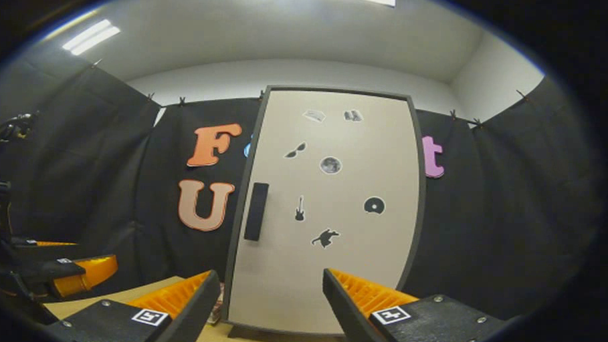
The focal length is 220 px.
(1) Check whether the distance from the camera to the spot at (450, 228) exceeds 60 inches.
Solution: No
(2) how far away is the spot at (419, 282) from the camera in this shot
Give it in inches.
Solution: 29.8
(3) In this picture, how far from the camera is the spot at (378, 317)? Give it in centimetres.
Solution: 6.7
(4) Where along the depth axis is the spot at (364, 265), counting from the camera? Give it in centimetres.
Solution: 33.2
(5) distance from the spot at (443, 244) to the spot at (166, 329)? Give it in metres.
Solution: 1.100
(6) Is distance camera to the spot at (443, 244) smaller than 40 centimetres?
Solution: No
